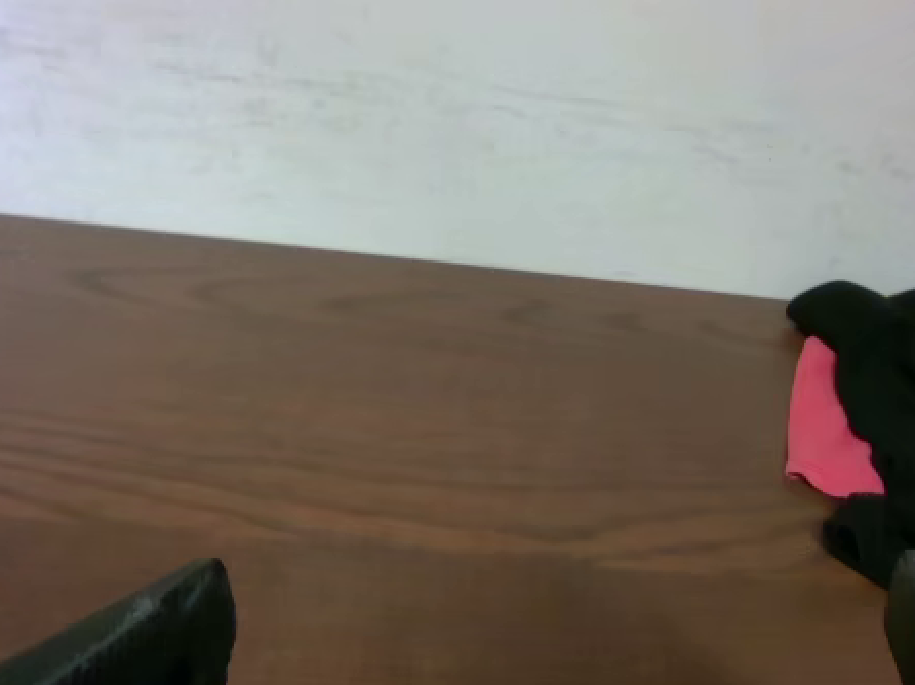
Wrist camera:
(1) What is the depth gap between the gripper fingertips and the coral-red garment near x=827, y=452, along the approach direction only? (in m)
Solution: 0.28 m
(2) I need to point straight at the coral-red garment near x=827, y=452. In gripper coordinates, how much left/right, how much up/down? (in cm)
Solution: 17 cm to the right, 15 cm down
